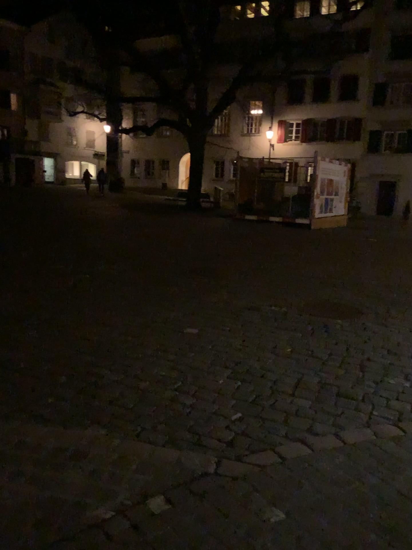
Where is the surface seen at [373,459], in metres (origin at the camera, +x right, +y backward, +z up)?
(0.89, -2.42, -1.01)

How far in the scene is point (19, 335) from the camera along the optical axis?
4.06 metres

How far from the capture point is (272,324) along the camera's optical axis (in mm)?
4711

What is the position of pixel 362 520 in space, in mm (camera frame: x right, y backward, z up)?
(682, -1972, -1086)

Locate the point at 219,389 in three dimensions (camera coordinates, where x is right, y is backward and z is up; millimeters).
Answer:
(98, -3264, -859)

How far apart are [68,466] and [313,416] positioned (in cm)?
150

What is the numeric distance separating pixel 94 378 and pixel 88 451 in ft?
3.04

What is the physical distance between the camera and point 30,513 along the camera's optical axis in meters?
1.95

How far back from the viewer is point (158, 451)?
97.4 inches

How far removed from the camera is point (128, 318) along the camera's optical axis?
15.4ft

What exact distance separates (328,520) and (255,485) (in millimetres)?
374

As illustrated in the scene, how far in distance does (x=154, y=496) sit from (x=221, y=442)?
59 cm

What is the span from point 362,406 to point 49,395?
2082 millimetres

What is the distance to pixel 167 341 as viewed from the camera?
4109mm

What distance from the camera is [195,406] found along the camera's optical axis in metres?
3.01

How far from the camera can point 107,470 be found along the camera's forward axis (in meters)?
2.27

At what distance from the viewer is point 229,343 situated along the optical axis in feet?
13.6
